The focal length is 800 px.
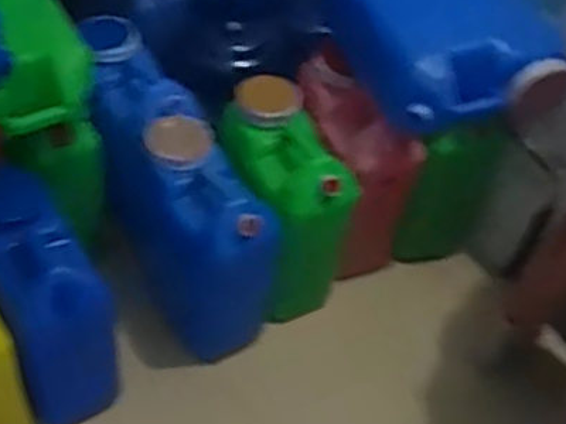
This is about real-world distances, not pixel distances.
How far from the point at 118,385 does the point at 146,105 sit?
1.788ft

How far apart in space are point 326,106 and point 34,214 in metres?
0.648

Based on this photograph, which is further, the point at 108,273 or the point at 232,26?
the point at 232,26

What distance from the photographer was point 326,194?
146.0 cm

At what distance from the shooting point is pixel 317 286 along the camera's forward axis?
165.7 cm

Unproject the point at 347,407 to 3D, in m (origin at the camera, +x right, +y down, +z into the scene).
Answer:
(0.127, 0.389, 1.568)

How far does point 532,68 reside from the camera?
1501 mm

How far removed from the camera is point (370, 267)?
1898 millimetres

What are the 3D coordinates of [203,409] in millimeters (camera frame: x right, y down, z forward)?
(-161, 398, 1571)

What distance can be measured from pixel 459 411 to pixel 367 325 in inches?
10.62

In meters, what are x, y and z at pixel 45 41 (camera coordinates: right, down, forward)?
(-0.395, -0.281, 1.336)

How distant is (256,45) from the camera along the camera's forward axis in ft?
5.868

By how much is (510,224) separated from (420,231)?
0.628ft

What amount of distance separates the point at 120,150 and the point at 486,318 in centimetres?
80.8

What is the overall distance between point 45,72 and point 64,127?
0.524 ft

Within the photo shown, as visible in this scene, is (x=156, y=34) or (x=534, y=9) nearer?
(x=534, y=9)

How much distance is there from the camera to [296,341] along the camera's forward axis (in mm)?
1681

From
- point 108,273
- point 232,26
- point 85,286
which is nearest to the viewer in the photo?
point 85,286

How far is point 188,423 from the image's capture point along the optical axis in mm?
1558

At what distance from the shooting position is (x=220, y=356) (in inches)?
65.21

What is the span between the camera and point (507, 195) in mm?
1724

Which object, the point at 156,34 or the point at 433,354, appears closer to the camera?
the point at 433,354

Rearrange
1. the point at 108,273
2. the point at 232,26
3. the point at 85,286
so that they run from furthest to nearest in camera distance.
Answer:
1. the point at 232,26
2. the point at 108,273
3. the point at 85,286
